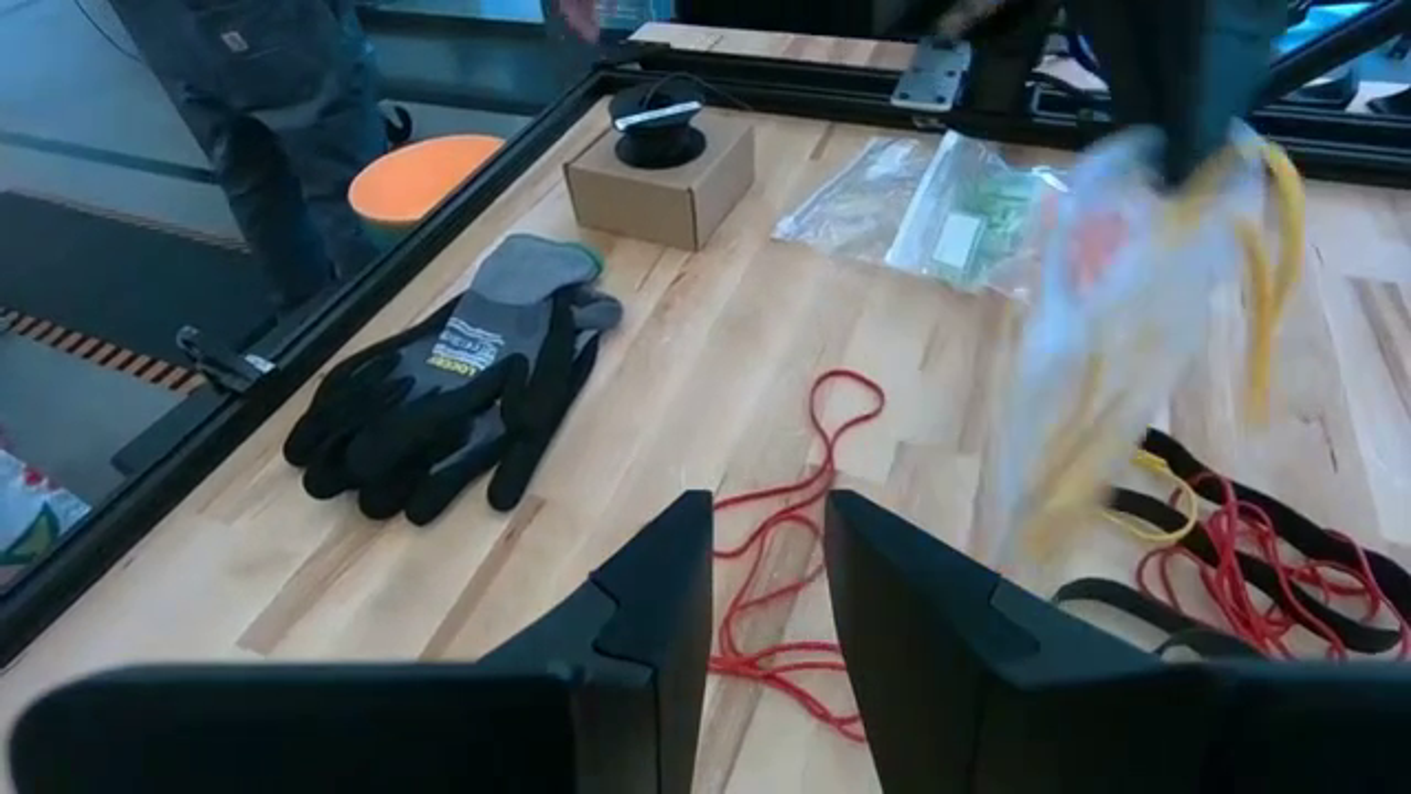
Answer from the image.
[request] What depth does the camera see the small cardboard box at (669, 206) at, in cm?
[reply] 49.9 centimetres
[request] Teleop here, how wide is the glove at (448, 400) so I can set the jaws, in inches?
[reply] 7.5 inches
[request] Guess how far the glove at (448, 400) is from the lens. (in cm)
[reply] 40.4 centimetres
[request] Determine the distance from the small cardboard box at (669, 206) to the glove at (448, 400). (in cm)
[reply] 20.4 centimetres
